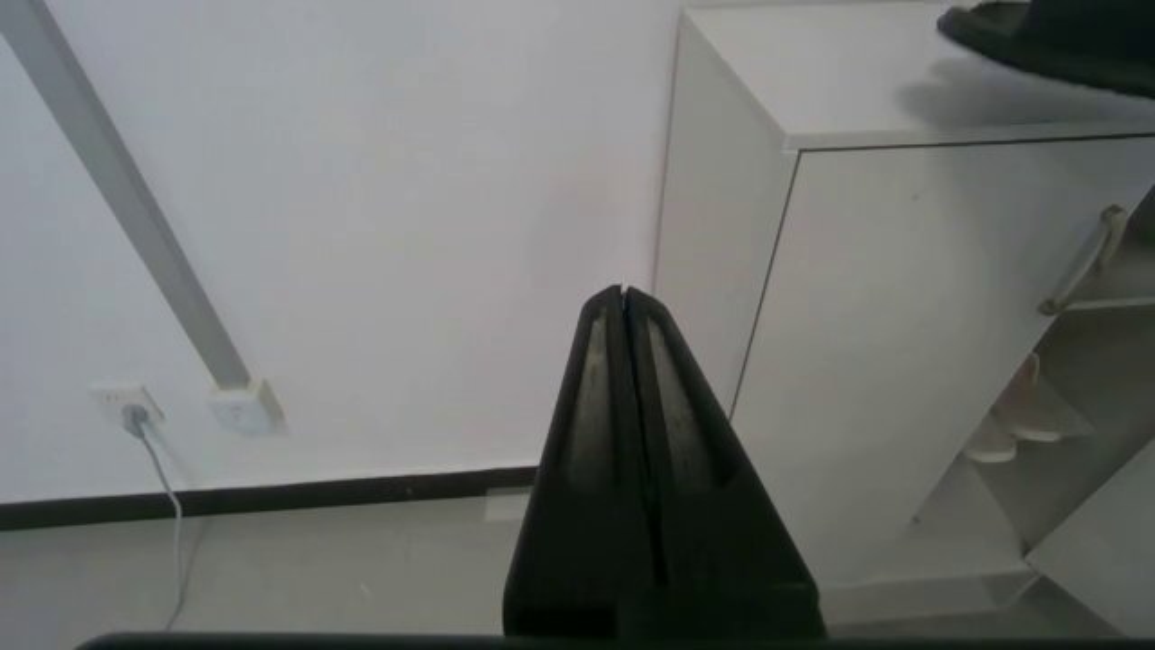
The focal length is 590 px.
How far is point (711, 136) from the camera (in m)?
0.52
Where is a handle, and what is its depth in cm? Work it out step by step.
Pixel: (1112, 219)
Opposite edges: (1054, 315), (1125, 210)
Size in pixels = √((1125 - 1054)² + (315 - 210)²) = 127 px
Actual size ≈ 9.4 cm
Depth = focal length · actual size / size in pixels = 590 · 9.4 / 127 = 43.7 cm
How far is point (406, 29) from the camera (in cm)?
59.2
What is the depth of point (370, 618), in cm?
98.0
